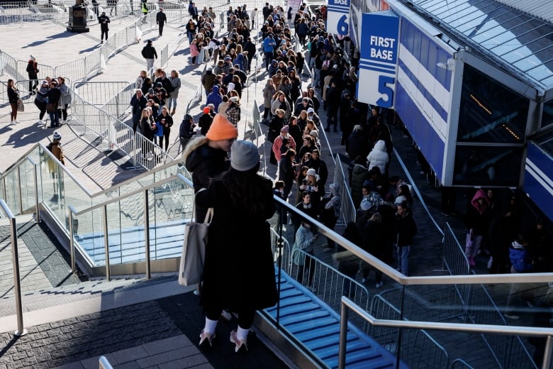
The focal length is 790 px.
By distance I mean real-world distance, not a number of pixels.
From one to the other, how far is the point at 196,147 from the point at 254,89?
2307cm

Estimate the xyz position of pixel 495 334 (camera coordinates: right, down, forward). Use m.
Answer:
(1.10, 0.75, 3.97)

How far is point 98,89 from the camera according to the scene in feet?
94.3

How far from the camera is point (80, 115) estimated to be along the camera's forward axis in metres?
24.0

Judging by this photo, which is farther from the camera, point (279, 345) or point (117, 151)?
point (117, 151)

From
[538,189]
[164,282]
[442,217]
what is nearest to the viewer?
[164,282]

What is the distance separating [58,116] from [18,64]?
347 inches

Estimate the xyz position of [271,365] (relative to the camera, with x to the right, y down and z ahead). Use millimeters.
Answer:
(-33, 1310, 5762)

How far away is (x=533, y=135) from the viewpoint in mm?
13930

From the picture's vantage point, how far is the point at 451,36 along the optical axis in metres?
17.2

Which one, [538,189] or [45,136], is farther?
[45,136]

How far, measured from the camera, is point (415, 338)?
15.8ft

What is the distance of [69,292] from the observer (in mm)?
8367

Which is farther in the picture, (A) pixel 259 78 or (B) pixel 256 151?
(A) pixel 259 78

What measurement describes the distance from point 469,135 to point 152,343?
9.15m

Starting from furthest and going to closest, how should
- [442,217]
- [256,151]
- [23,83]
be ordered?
[23,83] > [442,217] > [256,151]

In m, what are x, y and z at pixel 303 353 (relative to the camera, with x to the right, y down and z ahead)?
(0.20, 1.21, 5.71)

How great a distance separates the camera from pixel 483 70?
13398 millimetres

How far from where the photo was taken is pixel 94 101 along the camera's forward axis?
27094 millimetres

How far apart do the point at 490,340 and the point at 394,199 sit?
976 centimetres

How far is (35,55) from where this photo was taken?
116 feet

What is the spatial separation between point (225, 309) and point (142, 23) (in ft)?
126

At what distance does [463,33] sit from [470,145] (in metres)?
4.63
